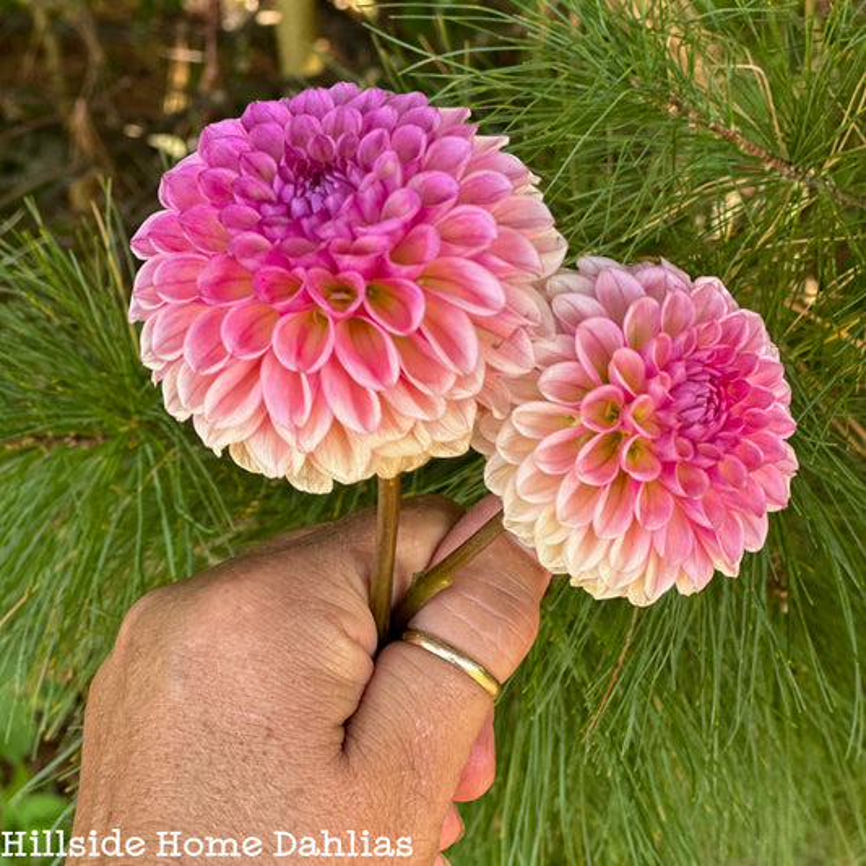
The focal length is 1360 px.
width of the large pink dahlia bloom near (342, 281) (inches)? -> approx. 3.1in
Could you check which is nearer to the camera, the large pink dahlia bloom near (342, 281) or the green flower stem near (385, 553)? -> the large pink dahlia bloom
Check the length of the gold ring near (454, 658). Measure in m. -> approx. 0.025m
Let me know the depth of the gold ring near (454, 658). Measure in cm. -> approx. 30.9cm
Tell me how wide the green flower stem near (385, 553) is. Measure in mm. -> approx. 4mm
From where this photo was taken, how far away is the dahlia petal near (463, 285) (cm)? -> approx. 24.9cm
